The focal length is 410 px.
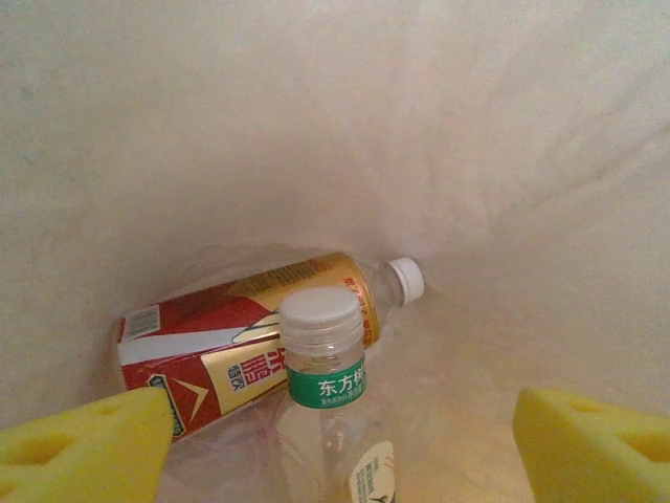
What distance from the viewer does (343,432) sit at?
0.20 metres

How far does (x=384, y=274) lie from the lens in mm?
263

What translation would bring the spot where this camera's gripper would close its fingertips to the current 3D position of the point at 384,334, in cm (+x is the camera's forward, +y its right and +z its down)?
(18.2, 3.1, 1.8)

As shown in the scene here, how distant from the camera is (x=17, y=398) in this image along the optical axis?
0.16 meters

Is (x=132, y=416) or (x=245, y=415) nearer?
(x=132, y=416)

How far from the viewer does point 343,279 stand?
23.7 cm

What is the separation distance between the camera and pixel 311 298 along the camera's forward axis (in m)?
0.21

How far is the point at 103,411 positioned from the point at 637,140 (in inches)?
6.18

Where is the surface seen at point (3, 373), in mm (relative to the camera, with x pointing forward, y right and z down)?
(146, -120, 42)

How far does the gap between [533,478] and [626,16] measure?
0.378 feet

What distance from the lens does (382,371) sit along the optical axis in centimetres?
27.1

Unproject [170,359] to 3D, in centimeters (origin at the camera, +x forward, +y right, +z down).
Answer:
(20.1, -8.2, 5.1)

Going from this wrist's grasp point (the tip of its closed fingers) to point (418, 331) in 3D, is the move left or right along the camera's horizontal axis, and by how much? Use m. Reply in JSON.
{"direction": "right", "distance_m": 0.053}

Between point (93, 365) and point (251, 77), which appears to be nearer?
point (251, 77)

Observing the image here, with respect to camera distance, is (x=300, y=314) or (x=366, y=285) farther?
(x=366, y=285)

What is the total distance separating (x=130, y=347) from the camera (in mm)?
202

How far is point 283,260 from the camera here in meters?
0.24

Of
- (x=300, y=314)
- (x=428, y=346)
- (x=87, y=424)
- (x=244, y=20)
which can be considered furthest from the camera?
(x=428, y=346)

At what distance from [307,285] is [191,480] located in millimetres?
147

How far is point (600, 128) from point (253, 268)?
6.85 inches

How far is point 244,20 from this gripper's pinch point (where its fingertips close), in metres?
0.11

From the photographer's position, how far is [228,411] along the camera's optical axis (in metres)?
0.22

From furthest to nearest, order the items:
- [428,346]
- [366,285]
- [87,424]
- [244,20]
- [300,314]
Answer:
1. [428,346]
2. [366,285]
3. [300,314]
4. [244,20]
5. [87,424]

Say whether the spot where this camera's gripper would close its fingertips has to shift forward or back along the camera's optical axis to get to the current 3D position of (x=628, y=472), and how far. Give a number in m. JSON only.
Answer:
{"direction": "back", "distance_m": 0.034}

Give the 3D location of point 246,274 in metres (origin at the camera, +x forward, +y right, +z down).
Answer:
(0.235, -0.052, 0.010)

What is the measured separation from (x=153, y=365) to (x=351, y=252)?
0.405 ft

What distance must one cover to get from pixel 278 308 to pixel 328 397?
0.05 meters
